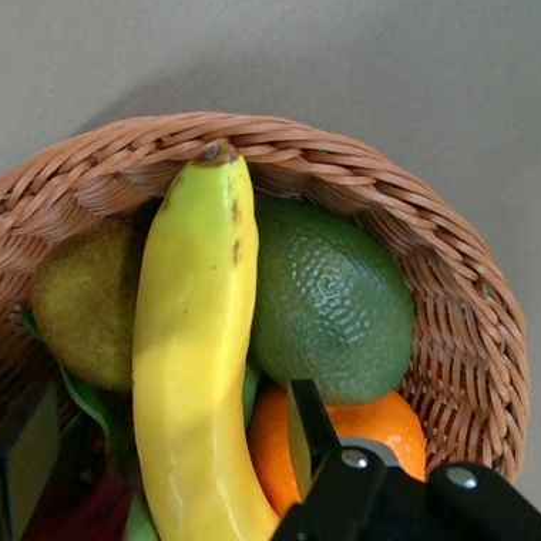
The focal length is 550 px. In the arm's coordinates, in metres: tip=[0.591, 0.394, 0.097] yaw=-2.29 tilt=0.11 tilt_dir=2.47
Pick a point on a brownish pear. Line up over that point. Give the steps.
Brownish pear: at (91, 306)
Spot straight below the gripper: (173, 389)
Gap right in the picture: about -0.029 m
Gap up in the picture: about 0.015 m
Picture right, in the arm's axes = (cos(yaw), sin(yaw)) = (cos(-2.29), sin(-2.29)) = (-0.659, -0.752)
Picture up, in the arm's axes = (-sin(yaw), cos(yaw)) = (0.752, -0.659)
Move = gap right * picture right + gap up * picture up = -0.029 * (-0.659, -0.752) + 0.015 * (0.752, -0.659) = (0.030, 0.012) m
Goal = tip + move = (0.591, 0.394) + (0.030, 0.012) = (0.621, 0.406) m
Length of the move = sqrt(0.030^2 + 0.012^2) = 0.032 m
Lined up before the move (within 0.02 m)? 0.032 >= 0.02, so no
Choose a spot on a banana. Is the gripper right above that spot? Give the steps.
Banana: at (198, 342)
Spot straight below the gripper: (173, 389)
Gap right in the picture: about 0.008 m
Gap up in the picture: about 0.016 m
Picture right, in the arm's axes = (cos(yaw), sin(yaw)) = (cos(-2.29), sin(-2.29)) = (-0.659, -0.752)
Picture up, in the arm's axes = (-sin(yaw), cos(yaw)) = (0.752, -0.659)
Move = gap right * picture right + gap up * picture up = 0.008 * (-0.659, -0.752) + 0.016 * (0.752, -0.659) = (0.007, -0.017) m
Goal = tip + move = (0.591, 0.394) + (0.007, -0.017) = (0.598, 0.377) m
Length of the move = sqrt(0.007^2 + (-0.017)^2) = 0.018 m
Lined up (within 0.02 m)? 0.018 < 0.02, so yes
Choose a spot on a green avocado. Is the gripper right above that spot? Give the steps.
Green avocado: at (325, 301)
Spot straight below the gripper: (173, 389)
Gap right in the picture: about 0.050 m
Gap up in the picture: about 0.022 m
Picture right, in the arm's axes = (cos(yaw), sin(yaw)) = (cos(-2.29), sin(-2.29)) = (-0.659, -0.752)
Picture up, in the arm's axes = (-sin(yaw), cos(yaw)) = (0.752, -0.659)
Move = gap right * picture right + gap up * picture up = 0.050 * (-0.659, -0.752) + 0.022 * (0.752, -0.659) = (-0.016, -0.052) m
Goal = tip + move = (0.591, 0.394) + (-0.016, -0.052) = (0.575, 0.342) m
Length of the move = sqrt((-0.016)^2 + (-0.052)^2) = 0.054 m
Lined up (within 0.02 m)? 0.054 >= 0.02, so no
